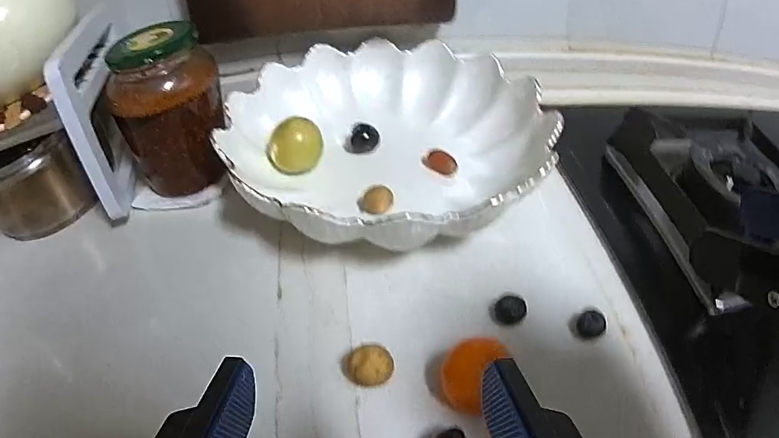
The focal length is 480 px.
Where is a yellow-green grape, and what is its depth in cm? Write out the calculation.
Position in the image: (296, 144)
Edge pixels: (282, 173), (309, 119)
Apparent size = √((309 − 282)² + (173 − 119)²) = 60 px
True size ≈ 5.2 cm
Distance from the camera = focal length × true size ÷ apparent size = 480 × 5.2 ÷ 60 = 41.6 cm
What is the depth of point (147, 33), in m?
0.358
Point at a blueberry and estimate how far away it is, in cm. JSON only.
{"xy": [364, 137], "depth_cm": 42.7}
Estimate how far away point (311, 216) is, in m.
0.296
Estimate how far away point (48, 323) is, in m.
0.330
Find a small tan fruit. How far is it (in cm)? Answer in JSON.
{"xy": [375, 200], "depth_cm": 37.3}
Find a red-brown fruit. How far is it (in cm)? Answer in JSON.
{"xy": [442, 161], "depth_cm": 40.8}
